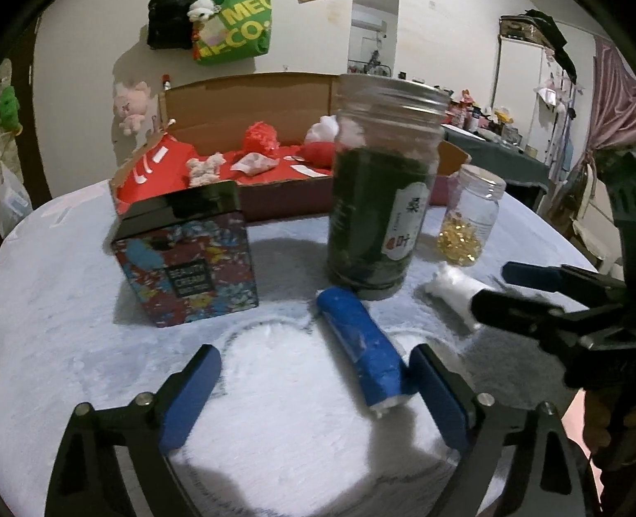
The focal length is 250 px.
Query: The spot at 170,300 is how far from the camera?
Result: roughly 11.9 cm
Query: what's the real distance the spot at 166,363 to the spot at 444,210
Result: roughly 30.2 cm
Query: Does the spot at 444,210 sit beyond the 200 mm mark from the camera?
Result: yes
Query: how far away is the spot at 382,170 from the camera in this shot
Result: roughly 10.8 cm
